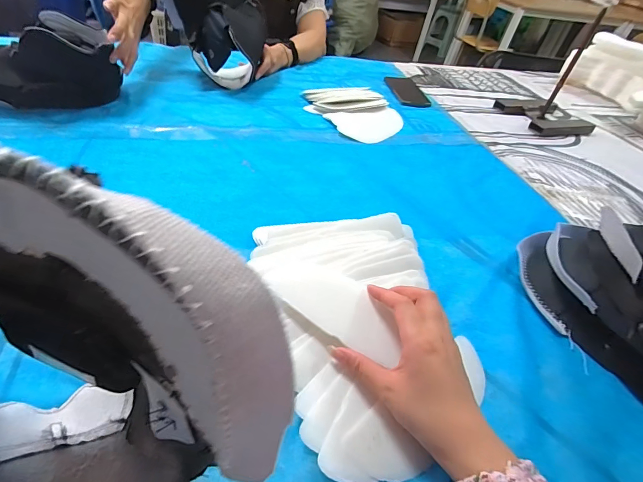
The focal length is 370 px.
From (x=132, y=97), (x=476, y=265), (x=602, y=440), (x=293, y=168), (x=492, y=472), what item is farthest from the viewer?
(x=132, y=97)

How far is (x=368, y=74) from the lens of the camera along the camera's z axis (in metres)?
0.964

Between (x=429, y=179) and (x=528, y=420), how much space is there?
1.265 ft

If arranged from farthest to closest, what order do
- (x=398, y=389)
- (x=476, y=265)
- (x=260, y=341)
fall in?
(x=476, y=265) → (x=398, y=389) → (x=260, y=341)

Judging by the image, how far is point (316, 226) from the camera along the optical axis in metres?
0.453

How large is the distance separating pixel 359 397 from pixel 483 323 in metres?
0.183

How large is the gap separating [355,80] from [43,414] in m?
0.894

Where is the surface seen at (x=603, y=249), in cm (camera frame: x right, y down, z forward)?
(31.2, 0.8, 43.7)

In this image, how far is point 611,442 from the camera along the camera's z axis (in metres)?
0.354

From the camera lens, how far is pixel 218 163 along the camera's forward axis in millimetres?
558

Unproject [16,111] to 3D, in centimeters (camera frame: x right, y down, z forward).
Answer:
(-53.4, -22.7, 59.4)

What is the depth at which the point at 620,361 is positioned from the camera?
1.323 ft

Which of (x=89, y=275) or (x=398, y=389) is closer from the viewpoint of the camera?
(x=89, y=275)

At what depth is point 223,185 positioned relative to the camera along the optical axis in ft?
1.735

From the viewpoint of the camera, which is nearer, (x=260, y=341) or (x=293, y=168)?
(x=260, y=341)

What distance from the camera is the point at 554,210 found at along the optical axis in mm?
618

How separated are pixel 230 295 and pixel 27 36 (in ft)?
2.271

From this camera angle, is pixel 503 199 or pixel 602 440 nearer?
pixel 602 440

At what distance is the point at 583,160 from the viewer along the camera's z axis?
0.767m

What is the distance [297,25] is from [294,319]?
1.019 m

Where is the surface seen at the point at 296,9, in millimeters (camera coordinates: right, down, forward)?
(-78, -687, 1067)

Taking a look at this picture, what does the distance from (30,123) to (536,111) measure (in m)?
1.046

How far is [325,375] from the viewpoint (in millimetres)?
336
